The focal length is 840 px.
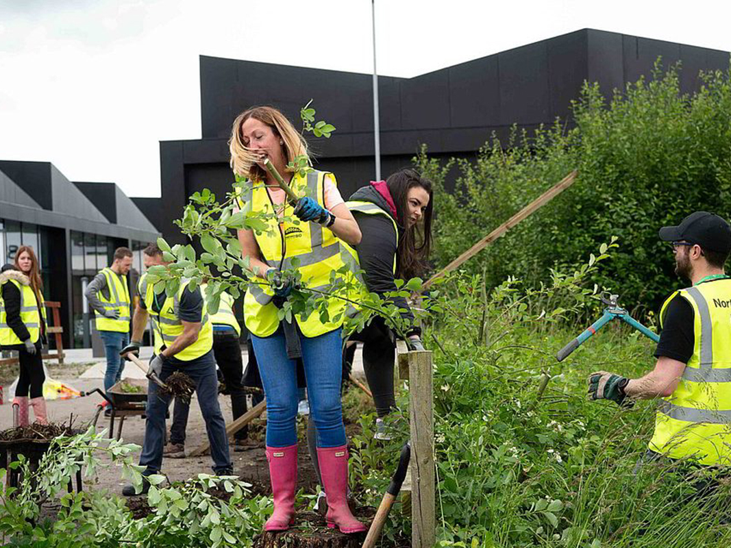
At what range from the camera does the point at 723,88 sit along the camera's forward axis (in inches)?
409

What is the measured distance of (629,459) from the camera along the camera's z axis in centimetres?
327

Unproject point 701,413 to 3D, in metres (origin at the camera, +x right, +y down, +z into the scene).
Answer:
(1.35, 0.56, 3.39)

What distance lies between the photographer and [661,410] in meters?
3.48

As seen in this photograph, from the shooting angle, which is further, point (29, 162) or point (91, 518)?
point (29, 162)

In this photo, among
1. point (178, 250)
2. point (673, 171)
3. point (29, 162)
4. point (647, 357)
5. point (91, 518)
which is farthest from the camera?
point (29, 162)

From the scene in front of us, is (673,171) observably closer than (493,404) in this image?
No

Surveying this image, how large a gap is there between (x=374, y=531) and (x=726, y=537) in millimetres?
1225

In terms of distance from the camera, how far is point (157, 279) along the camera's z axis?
9.46ft

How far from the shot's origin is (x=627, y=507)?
3090mm

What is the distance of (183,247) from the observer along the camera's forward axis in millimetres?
2898

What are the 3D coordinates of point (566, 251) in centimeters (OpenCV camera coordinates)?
(244, -27, 1023)

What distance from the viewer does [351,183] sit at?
23.3m

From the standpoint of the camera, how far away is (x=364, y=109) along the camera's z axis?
23.8 meters

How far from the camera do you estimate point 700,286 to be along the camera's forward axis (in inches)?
138

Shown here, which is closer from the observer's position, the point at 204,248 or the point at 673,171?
the point at 204,248

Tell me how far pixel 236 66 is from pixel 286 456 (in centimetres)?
2167

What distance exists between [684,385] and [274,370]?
1.68m

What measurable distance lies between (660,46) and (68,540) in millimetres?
23018

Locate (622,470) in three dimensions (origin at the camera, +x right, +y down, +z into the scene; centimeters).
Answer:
(98, 75, 322)

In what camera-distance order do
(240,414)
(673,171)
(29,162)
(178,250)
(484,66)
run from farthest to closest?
(29,162) > (484,66) > (673,171) > (240,414) > (178,250)

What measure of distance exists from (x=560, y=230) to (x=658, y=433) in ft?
23.4

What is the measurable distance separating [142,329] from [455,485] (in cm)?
496
